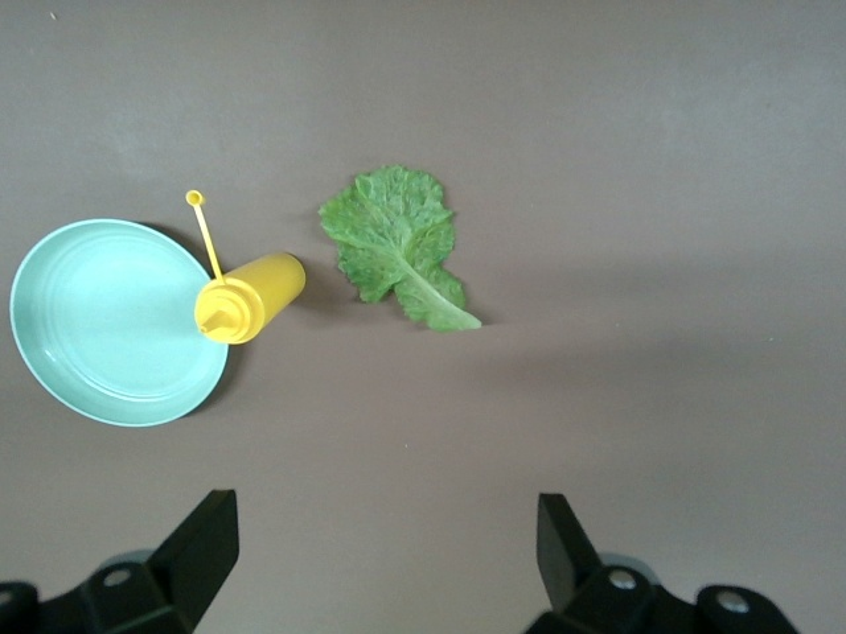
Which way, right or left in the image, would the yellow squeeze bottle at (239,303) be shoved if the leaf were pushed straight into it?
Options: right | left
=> left
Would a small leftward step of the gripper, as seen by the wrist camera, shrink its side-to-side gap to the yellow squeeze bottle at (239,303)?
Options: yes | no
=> yes
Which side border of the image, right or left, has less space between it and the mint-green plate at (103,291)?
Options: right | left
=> left
